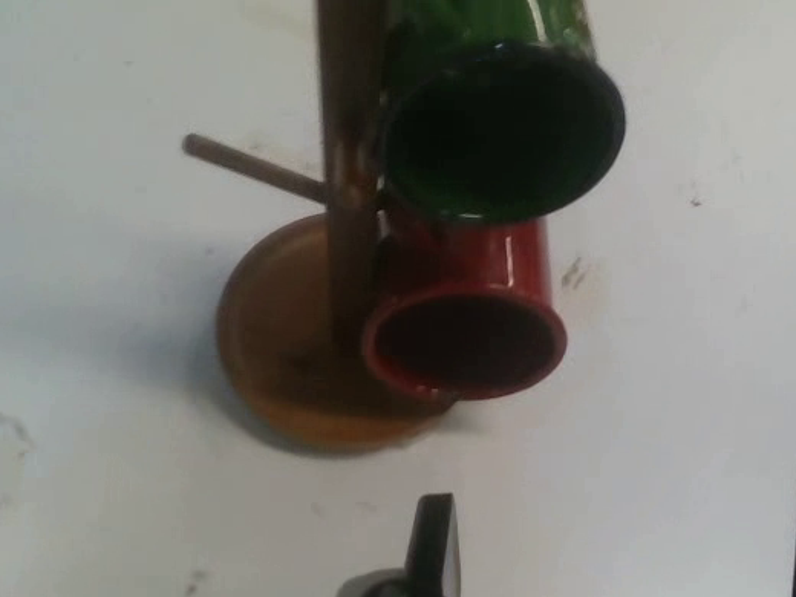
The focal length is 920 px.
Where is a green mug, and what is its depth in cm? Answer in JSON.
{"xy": [505, 117], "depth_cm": 38.0}
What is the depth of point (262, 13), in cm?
64.4
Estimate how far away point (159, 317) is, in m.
0.532
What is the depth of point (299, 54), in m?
0.631
